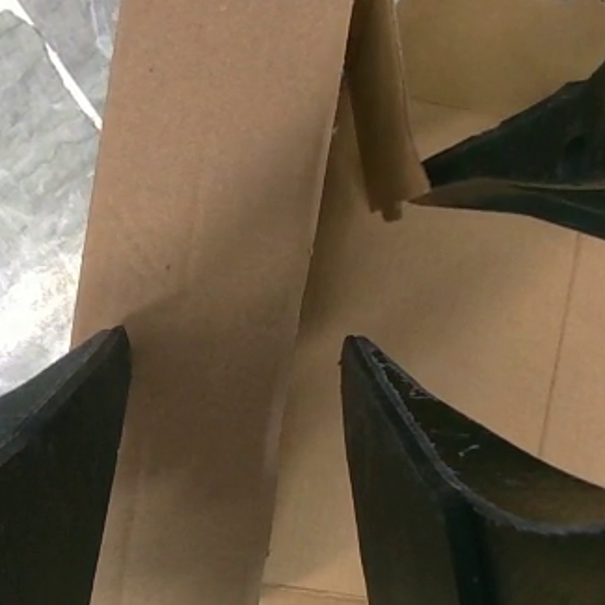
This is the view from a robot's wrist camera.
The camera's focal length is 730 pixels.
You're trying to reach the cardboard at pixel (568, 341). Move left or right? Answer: right
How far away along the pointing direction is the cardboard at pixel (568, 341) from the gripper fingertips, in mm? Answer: 58 mm
